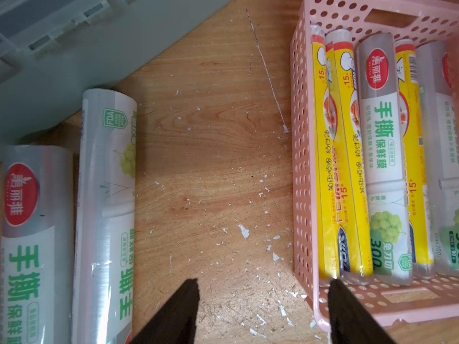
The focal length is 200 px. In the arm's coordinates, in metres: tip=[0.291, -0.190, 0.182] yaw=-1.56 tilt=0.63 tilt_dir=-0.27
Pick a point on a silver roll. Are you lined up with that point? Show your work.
Silver roll: pixel (36, 249)
Spot straight below the gripper: (234, 234)
Gap right in the image ~ -0.183 m
Gap up in the image ~ 0.000 m
Image right, in the arm's axes = (cos(yaw), sin(yaw)) = (cos(-1.56), sin(-1.56)) = (0.011, -1.000)
Image up, in the arm's axes = (-sin(yaw), cos(yaw)) = (1.000, 0.011)
Move = gap right * image right + gap up * image up = -0.183 * (0.011, -1.000) + 0.000 * (1.000, 0.011) = (-0.002, 0.183) m
Goal = tip + move = (0.291, -0.190) + (-0.002, 0.183) = (0.289, -0.007) m
Length of the move = sqrt((-0.002)**2 + 0.183**2) = 0.183 m
Lined up (within 0.02 m)? 0.183 >= 0.02, so no
